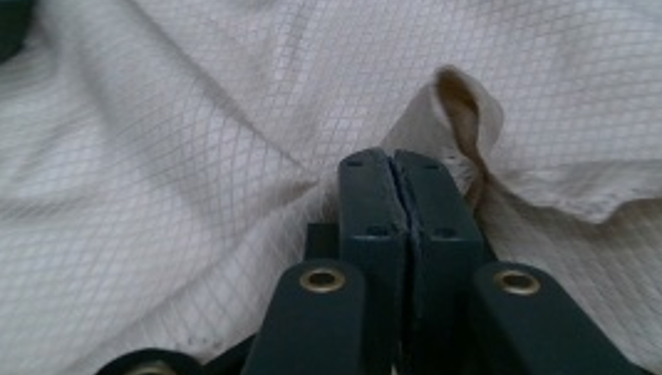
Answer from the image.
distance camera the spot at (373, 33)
Approximately 14.6 cm.

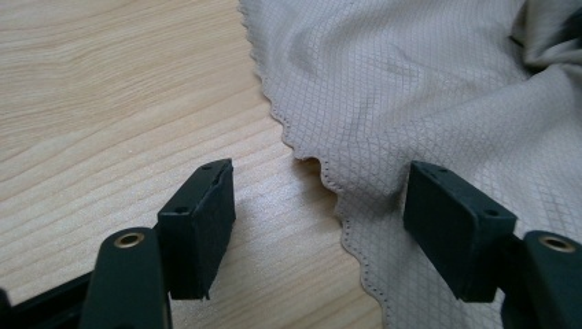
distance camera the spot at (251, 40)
Approximately 15.7 cm.

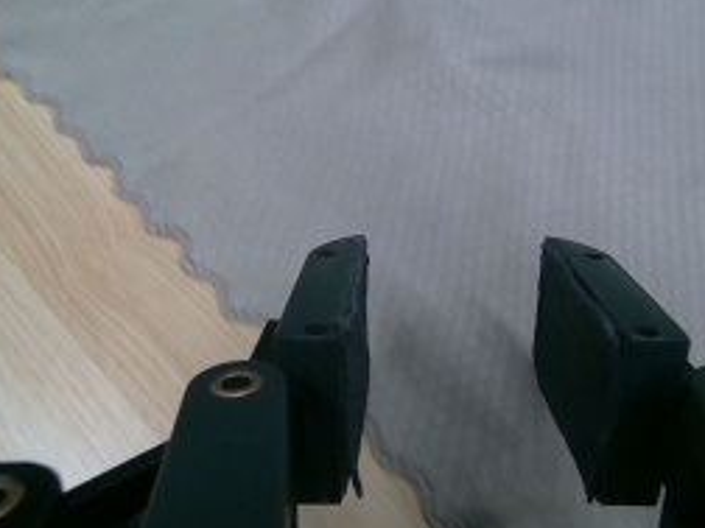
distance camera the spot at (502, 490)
Approximately 10.1 cm.

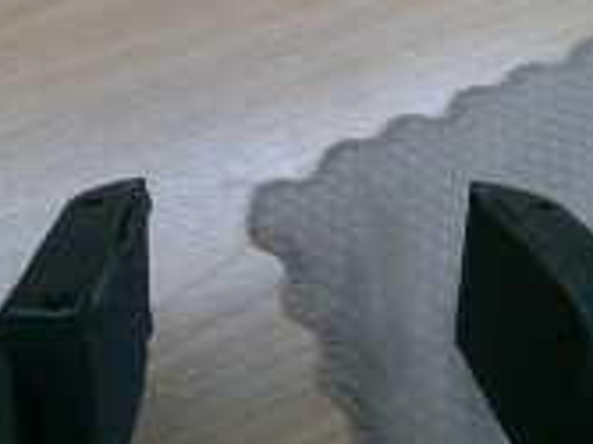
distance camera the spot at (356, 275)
Approximately 13.1 cm.

